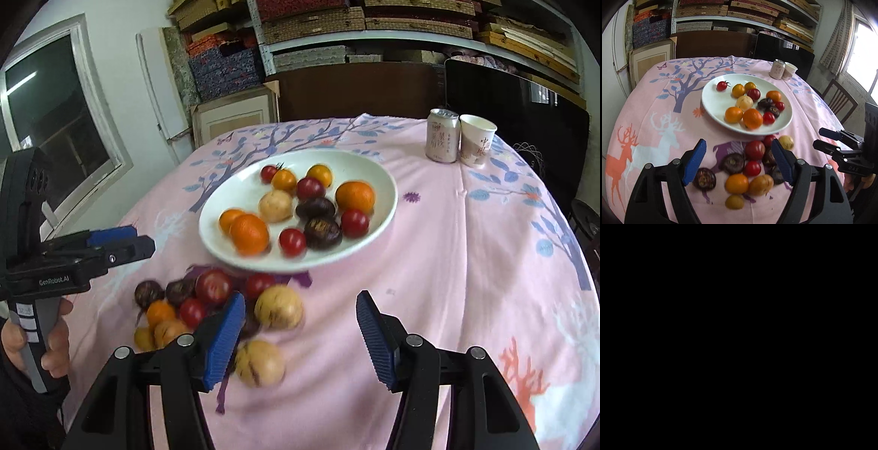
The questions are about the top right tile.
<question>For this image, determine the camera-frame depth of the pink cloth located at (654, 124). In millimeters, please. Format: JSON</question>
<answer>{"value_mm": 194}</answer>
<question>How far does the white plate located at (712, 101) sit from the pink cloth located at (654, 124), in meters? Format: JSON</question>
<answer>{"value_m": 0.166}</answer>
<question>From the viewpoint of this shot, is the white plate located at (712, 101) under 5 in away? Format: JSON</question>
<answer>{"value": false}</answer>
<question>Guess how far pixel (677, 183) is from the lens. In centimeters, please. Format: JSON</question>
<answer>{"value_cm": 4.9}</answer>
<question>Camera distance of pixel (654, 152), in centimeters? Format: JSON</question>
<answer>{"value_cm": 15.4}</answer>
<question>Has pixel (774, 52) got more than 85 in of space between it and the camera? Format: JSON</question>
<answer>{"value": false}</answer>
